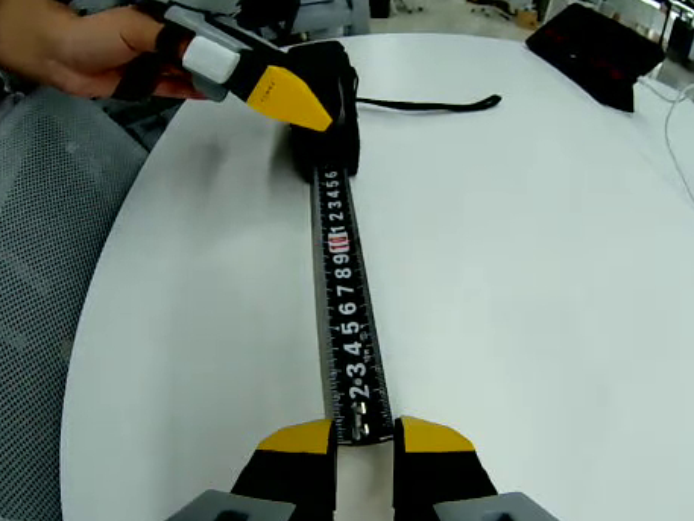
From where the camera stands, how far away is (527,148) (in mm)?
232

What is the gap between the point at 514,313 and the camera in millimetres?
153

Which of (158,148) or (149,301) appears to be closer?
(149,301)

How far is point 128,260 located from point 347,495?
211 mm

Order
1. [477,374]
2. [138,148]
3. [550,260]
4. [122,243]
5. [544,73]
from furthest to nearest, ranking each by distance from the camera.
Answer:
[544,73] > [138,148] > [122,243] > [550,260] > [477,374]

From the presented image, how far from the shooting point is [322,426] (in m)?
0.096

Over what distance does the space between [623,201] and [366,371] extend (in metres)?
0.252

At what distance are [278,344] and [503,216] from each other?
6.23 inches

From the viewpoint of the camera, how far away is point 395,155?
23.4 centimetres

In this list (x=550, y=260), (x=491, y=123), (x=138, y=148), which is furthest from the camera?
(x=138, y=148)

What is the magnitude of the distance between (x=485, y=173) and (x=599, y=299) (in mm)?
122

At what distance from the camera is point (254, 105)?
17.0 centimetres

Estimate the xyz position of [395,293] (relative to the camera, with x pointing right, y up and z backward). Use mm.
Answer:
(26, -18, -168)

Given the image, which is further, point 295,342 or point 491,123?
point 491,123

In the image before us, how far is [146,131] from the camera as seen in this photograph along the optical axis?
1165mm

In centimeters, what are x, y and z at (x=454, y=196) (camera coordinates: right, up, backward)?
(7.2, 4.3, -20.4)

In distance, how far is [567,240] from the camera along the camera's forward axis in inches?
6.91

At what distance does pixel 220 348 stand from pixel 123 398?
74 mm

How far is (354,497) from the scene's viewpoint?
0.112 m

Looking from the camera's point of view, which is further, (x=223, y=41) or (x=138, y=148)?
(x=138, y=148)

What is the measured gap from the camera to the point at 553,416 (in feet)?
0.390

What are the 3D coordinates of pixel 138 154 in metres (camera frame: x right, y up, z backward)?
(-0.230, 0.115, -0.285)

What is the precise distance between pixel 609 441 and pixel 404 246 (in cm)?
16.4
